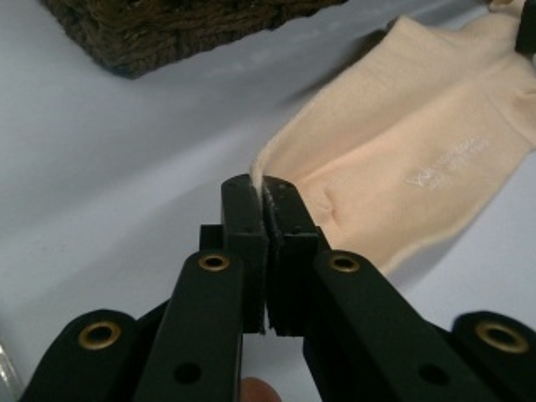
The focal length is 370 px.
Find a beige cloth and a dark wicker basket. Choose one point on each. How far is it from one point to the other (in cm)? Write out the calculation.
Beige cloth: at (407, 141), depth ~ 14.6 cm
Dark wicker basket: at (136, 34), depth ~ 12.4 cm
Gap across the image ~ 11.0 cm
Depth gap = 14.6 - 12.4 = 2.2 cm
Distance = sqrt(gap across the image**2 + depth gap**2) = sqrt(11.0**2 + 2.2**2) = 11.2 cm
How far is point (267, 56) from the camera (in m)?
0.161
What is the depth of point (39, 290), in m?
0.092
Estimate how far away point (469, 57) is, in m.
0.177
